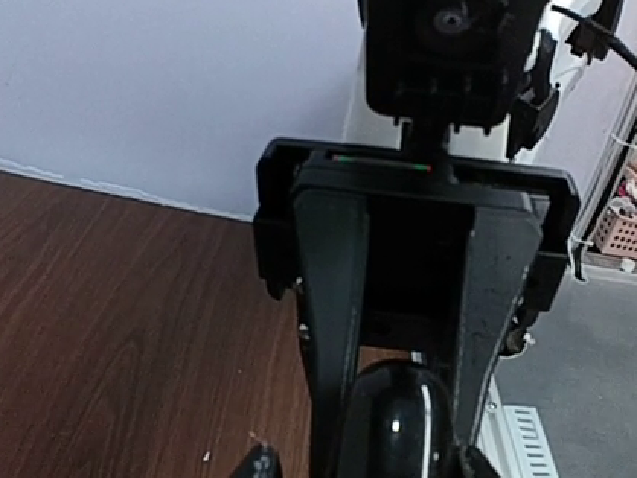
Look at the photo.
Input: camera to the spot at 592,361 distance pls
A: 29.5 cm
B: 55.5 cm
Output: B
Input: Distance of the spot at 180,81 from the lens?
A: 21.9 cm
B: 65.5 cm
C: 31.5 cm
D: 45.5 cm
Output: B
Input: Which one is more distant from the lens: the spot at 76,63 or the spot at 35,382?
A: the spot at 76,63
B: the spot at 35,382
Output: A
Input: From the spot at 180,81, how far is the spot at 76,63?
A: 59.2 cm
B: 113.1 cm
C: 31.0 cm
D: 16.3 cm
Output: D
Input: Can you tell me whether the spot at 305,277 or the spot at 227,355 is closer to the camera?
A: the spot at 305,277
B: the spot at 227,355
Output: A
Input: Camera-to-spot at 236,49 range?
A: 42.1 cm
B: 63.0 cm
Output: B
